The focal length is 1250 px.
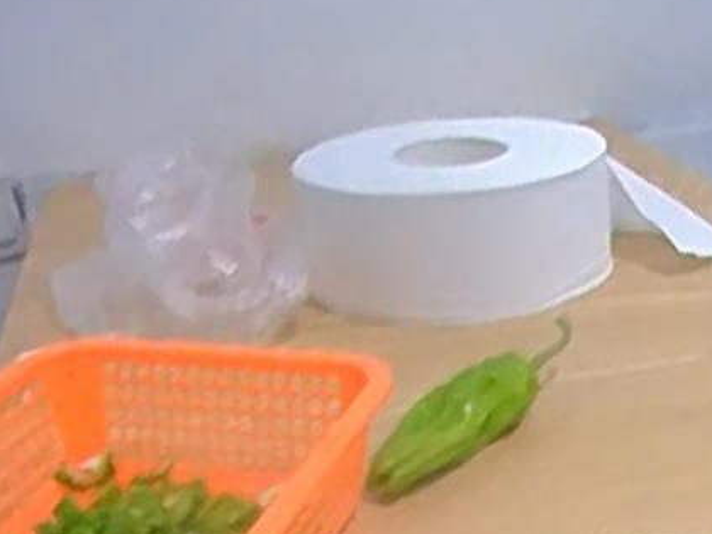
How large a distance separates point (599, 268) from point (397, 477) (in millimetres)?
325

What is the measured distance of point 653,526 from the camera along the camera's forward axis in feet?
1.865

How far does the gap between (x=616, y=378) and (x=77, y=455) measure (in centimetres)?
29.8

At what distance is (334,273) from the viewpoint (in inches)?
31.83

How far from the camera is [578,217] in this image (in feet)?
2.873

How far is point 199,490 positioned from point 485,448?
0.160m

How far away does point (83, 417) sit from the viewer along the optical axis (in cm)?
62.9

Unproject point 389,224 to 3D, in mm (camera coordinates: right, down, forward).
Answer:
(22, -28, 821)

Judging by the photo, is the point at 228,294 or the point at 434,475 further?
the point at 228,294

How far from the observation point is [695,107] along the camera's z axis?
4.142 ft

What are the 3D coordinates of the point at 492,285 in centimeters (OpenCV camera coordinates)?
(9.6, 1.3, 87.6)

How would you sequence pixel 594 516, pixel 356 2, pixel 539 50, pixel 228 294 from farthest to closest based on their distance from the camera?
pixel 539 50 → pixel 356 2 → pixel 228 294 → pixel 594 516

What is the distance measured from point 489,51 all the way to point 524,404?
1.517ft

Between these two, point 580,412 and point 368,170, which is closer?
point 580,412

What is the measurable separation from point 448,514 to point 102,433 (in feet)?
0.579

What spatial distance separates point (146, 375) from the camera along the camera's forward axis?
24.51 inches

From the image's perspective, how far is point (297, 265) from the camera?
0.797m

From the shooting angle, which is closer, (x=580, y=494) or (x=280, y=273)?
(x=580, y=494)

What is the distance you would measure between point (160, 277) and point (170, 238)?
7.2 cm

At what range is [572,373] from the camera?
711mm

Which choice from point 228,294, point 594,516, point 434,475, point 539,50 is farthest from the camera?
point 539,50

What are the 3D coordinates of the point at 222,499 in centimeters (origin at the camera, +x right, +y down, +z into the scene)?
(-6.5, 11.4, 61.8)

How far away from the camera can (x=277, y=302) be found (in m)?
0.816
